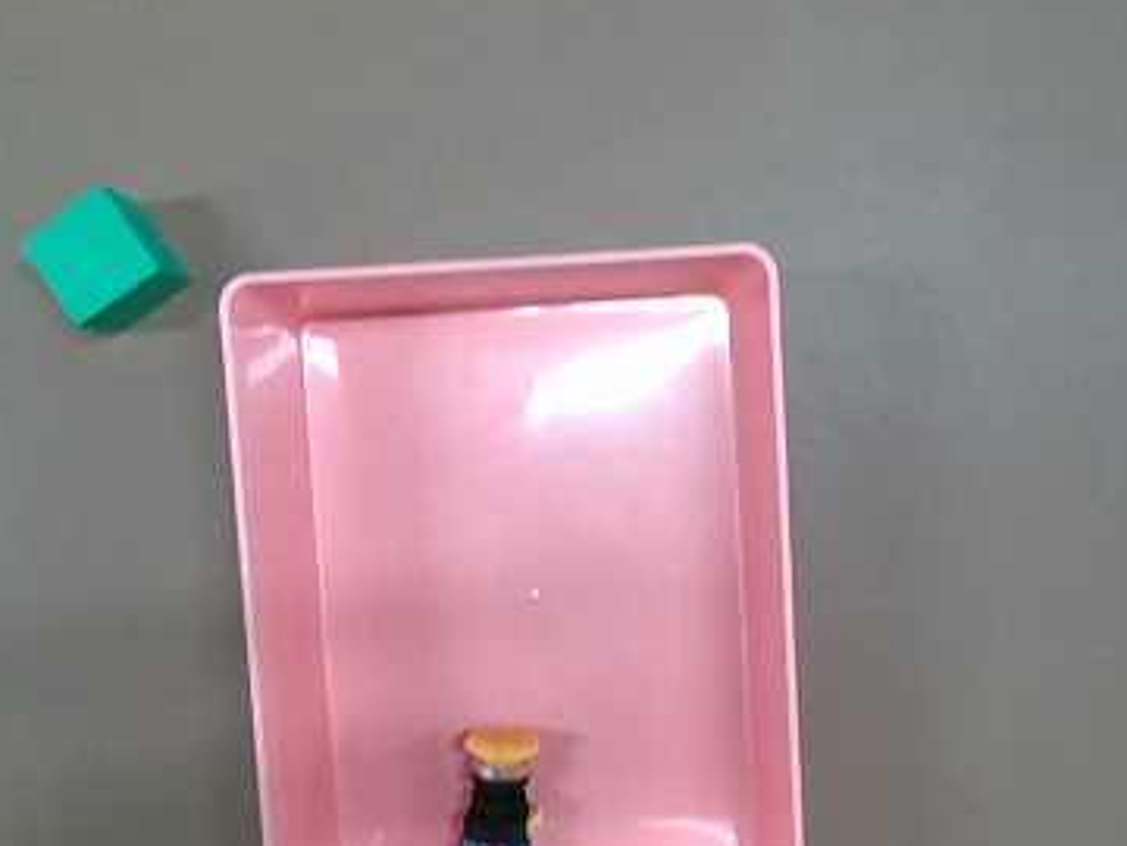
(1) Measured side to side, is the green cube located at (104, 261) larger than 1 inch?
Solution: yes
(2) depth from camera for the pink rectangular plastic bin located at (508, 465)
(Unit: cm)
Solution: about 62.3 centimeters
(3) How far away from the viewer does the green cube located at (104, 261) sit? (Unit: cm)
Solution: about 56.7 centimeters
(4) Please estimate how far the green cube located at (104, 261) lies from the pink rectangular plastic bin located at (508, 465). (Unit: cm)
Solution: about 21.5 centimeters
